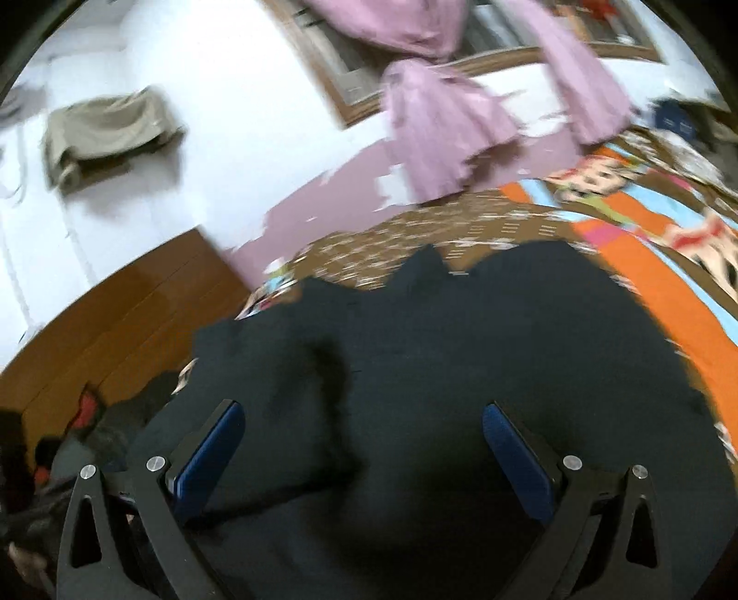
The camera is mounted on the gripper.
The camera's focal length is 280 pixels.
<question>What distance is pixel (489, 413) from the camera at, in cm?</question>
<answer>About 10.5 cm.</answer>
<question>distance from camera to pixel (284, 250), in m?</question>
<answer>About 1.305 m.</answer>
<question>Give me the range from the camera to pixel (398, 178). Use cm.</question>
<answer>About 101.6 cm.</answer>
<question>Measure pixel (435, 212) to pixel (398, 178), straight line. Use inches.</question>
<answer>About 10.6 in.</answer>
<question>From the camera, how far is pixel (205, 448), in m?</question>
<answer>About 0.074 m.</answer>
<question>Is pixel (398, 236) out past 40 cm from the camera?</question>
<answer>Yes.</answer>
